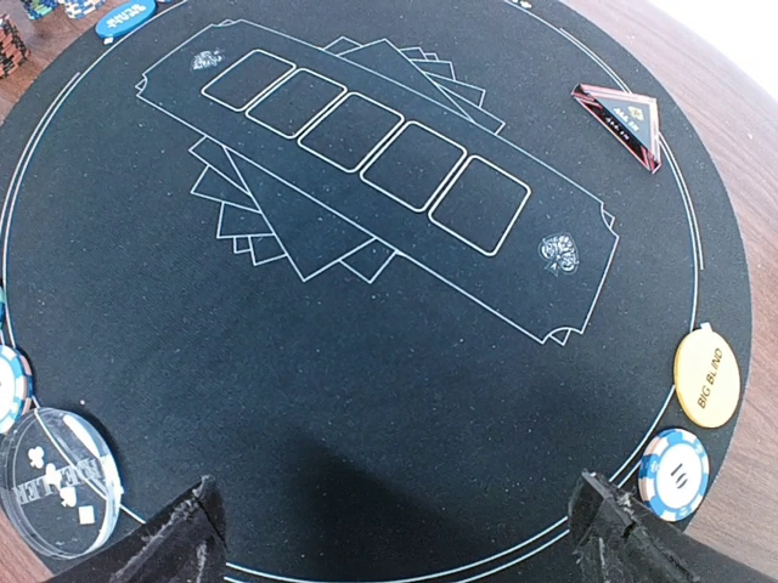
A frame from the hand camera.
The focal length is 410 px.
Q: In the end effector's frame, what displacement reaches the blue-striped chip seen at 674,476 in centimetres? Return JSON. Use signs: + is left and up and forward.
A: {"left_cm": -11.6, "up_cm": -4.0, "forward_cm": 2.9}
